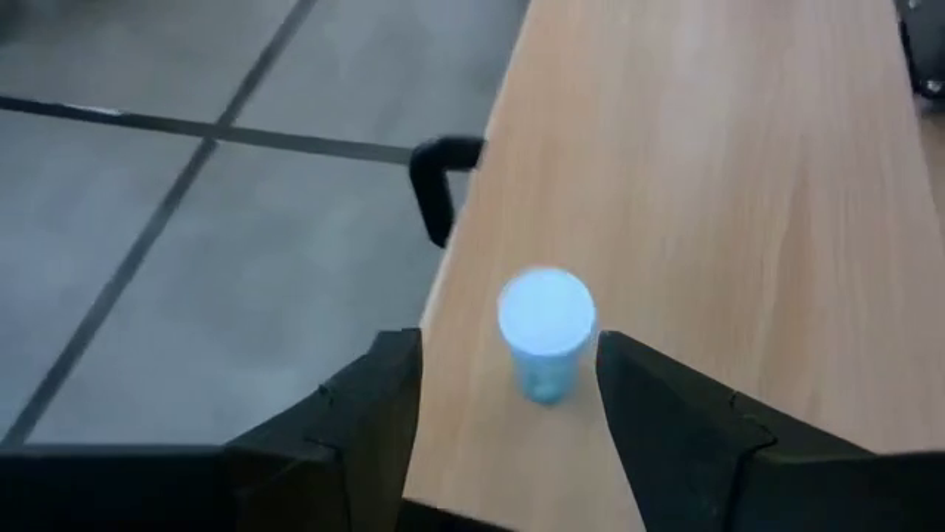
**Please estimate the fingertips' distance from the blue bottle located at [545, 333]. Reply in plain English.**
The blue bottle located at [545, 333] sits 2.0 centimeters from the gripper's fingertips.

